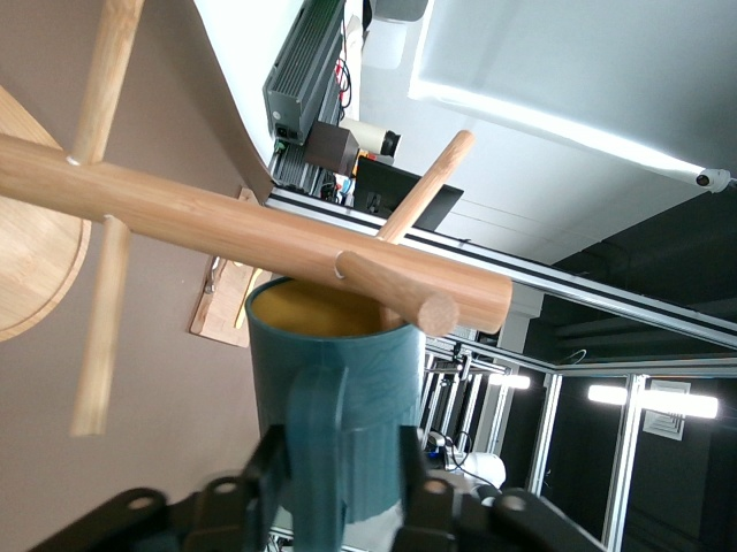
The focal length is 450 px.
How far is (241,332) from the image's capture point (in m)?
0.883

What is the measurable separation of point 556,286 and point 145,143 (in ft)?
2.333

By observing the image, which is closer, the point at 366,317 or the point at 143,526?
the point at 143,526

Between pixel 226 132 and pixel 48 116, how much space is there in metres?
0.303

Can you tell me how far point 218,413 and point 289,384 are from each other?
0.907m

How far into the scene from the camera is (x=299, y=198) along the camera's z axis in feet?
2.681

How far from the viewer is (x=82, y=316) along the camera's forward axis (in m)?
0.392

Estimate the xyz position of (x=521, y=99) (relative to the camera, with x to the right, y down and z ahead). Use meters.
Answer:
(1.022, -1.247, 3.046)

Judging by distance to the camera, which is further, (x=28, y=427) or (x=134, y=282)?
(x=134, y=282)

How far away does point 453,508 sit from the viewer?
108mm

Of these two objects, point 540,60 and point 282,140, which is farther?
point 540,60

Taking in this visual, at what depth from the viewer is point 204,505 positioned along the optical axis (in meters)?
0.108

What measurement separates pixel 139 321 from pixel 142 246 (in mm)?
93

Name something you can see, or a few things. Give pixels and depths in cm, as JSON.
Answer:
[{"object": "cup", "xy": [347, 380], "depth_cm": 14.7}]

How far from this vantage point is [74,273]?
34.8 centimetres

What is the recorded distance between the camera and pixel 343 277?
0.167 meters

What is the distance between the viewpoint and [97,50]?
0.492 feet

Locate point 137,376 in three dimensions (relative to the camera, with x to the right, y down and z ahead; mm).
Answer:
(-281, 115, 532)
